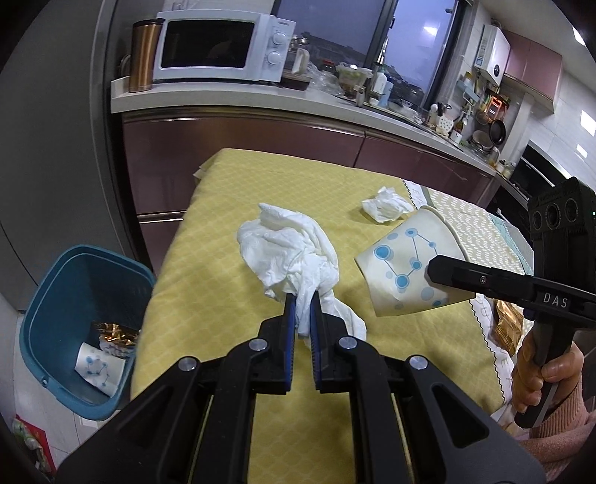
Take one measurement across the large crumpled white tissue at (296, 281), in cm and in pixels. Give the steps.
Real span ≈ 4.8 cm
Edge pixels: (270, 298), (337, 256)
Span in pixels = √((337 − 270)² + (298 − 256)²) = 79 px
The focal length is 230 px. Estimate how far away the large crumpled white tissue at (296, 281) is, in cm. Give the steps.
Distance = focal length × real span ÷ span in pixels = 230 × 4.8 ÷ 79 = 14.0 cm
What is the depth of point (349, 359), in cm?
7.3
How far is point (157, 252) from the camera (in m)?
0.70
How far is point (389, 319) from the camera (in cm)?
19.9
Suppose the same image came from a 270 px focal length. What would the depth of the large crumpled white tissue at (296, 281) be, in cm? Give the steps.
Distance = focal length × real span ÷ span in pixels = 270 × 4.8 ÷ 79 = 16.4 cm
